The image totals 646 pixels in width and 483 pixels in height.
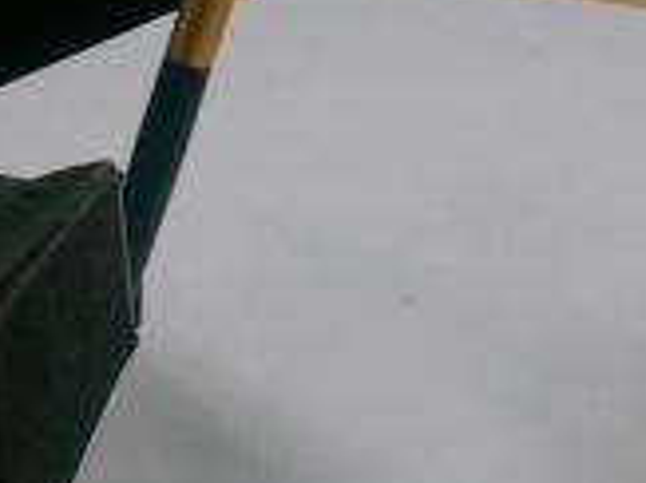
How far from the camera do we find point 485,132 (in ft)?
1.221

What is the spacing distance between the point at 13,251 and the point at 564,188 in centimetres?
27.4

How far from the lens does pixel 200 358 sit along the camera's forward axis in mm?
282

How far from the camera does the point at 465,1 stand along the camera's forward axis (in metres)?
0.503

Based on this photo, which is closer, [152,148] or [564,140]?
[152,148]

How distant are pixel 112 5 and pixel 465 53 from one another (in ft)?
3.107

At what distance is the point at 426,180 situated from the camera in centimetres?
34.8

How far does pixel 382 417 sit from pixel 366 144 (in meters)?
0.163

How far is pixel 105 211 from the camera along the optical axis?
0.095m

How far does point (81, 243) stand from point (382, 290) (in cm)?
21.0

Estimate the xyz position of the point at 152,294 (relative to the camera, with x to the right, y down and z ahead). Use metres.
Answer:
(-0.061, 0.019, 0.316)

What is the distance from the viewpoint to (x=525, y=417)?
9.31 inches

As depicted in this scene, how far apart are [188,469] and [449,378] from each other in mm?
78

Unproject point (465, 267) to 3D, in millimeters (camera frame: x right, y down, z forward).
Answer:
(50, 9, 296)

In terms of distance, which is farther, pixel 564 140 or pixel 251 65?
pixel 251 65

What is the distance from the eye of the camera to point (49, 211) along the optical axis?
0.288 ft

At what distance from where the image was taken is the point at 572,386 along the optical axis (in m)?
0.242

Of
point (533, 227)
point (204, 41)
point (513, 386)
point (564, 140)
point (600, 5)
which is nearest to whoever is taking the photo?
point (204, 41)

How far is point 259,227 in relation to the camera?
13.36 inches

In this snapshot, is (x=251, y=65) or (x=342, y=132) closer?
(x=342, y=132)

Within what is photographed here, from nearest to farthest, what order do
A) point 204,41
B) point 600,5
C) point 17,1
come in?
point 204,41 < point 600,5 < point 17,1

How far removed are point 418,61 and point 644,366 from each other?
0.242 m

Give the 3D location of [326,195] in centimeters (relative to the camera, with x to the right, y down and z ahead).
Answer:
(0.2, -1.9, 35.1)
